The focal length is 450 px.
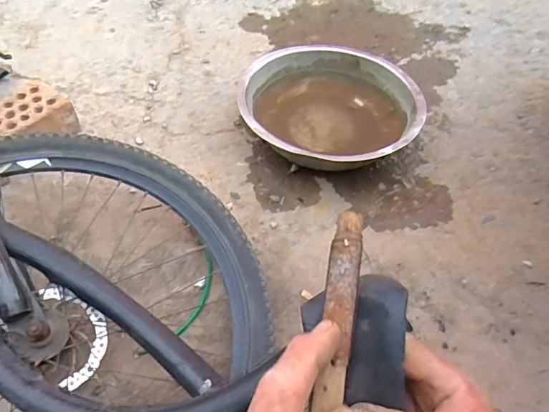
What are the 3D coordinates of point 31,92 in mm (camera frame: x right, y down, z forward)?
(-516, -242, 961)

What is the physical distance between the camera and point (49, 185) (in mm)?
915

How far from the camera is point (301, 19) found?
132.4 centimetres

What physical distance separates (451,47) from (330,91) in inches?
16.30

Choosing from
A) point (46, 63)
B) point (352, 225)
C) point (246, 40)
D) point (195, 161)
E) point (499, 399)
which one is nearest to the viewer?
point (352, 225)

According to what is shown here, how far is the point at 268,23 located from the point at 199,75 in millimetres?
312

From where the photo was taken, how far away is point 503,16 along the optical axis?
137.4 centimetres

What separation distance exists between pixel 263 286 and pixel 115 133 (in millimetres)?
544

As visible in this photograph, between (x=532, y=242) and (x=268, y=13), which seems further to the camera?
(x=268, y=13)

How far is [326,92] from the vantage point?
1.074 meters

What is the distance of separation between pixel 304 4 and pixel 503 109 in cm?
66.4

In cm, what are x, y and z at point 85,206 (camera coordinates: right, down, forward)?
(-36.9, 0.1, 88.2)

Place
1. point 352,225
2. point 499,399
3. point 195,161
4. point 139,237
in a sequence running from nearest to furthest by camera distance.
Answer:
1. point 352,225
2. point 499,399
3. point 139,237
4. point 195,161

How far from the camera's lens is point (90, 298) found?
2.003 ft

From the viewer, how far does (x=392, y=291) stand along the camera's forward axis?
0.259m

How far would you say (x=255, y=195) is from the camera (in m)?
0.909

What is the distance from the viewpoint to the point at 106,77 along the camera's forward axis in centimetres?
114.0

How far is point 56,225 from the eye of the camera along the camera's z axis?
85.1 centimetres

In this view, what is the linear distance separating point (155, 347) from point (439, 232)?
565 mm

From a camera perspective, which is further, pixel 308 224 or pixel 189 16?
pixel 189 16

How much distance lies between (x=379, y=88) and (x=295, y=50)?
216mm

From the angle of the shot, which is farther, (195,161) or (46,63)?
(46,63)

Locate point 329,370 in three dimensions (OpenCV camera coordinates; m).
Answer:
(0.029, 0.086, 0.238)
